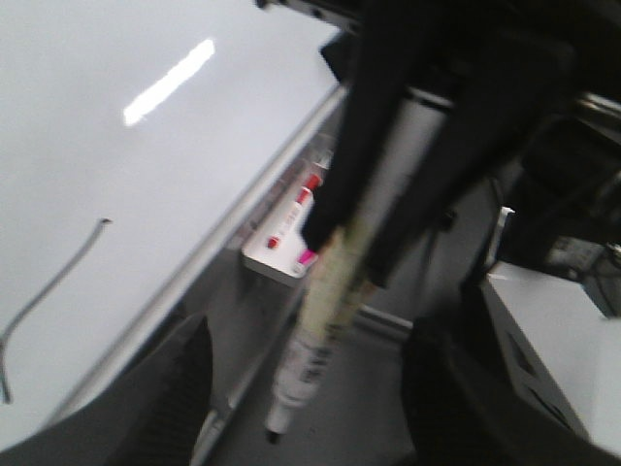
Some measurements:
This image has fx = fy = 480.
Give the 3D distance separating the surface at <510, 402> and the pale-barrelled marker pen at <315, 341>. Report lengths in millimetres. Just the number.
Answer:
71
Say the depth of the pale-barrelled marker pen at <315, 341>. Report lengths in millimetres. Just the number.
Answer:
143
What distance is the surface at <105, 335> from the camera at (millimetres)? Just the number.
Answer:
347
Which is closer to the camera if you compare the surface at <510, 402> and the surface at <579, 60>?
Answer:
surface at <510, 402>
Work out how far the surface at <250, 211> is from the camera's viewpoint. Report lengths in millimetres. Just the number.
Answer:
462
